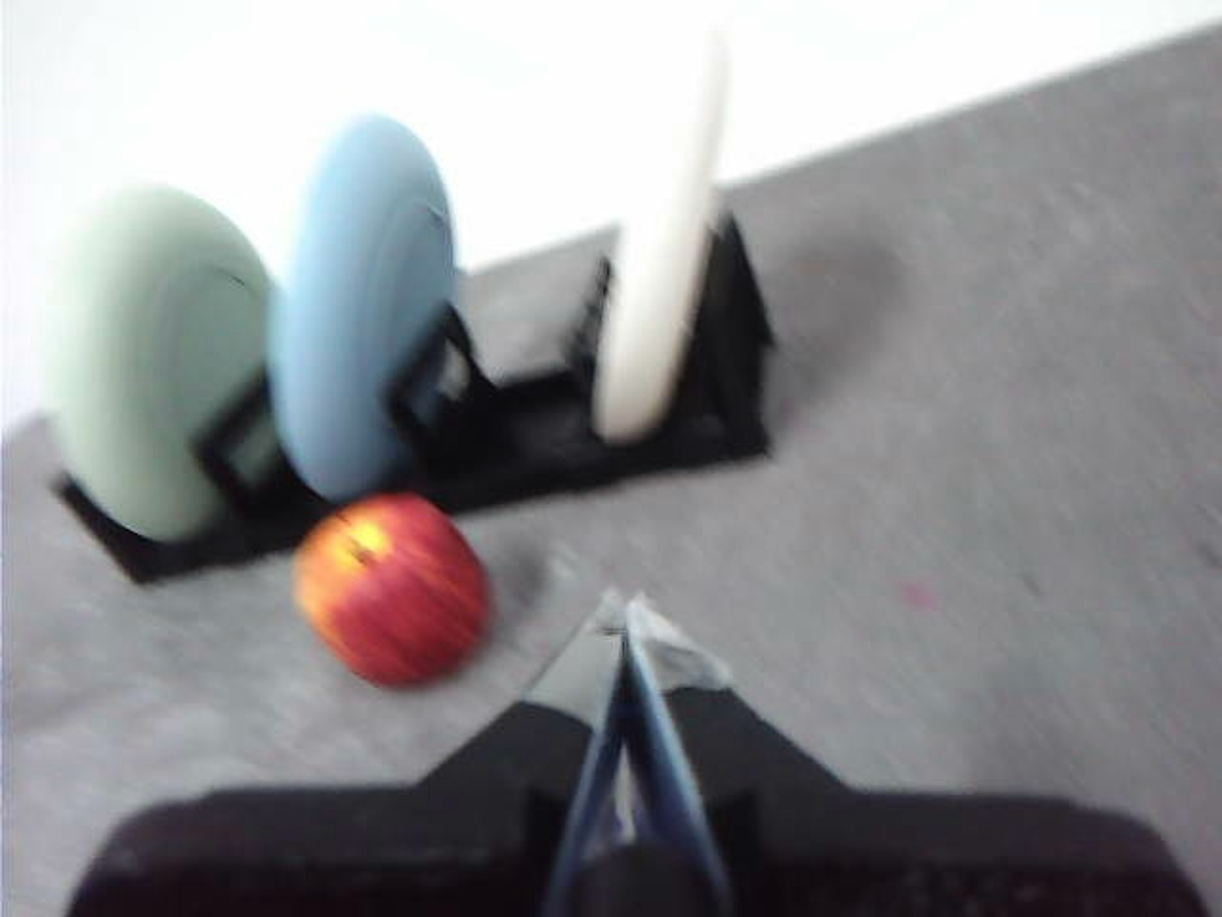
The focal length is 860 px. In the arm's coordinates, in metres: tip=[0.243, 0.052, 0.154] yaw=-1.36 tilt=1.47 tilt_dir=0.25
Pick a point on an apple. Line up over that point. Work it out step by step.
Apple: at (392, 583)
Spot straight below the gripper: below the picture
Gap right in the picture ≈ -0.119 m
Gap up in the picture ≈ 0.164 m
Picture right, in the arm's axes = (cos(yaw), sin(yaw)) = (cos(-1.36), sin(-1.36)) = (0.209, -0.978)
Picture up, in the arm's axes = (-sin(yaw), cos(yaw)) = (0.978, 0.209)
Move = gap right × picture right + gap up × picture up = -0.119 × (0.209, -0.978) + 0.164 × (0.978, 0.209) = (0.136, 0.151) m
Target = tip + move = (0.243, 0.052) + (0.136, 0.151) = (0.379, 0.203) m
Distance to move = √(0.136² + 0.151²) = 0.203 m
Lined up already (within 0.02 m)? 0.203 ≥ 0.02, so no
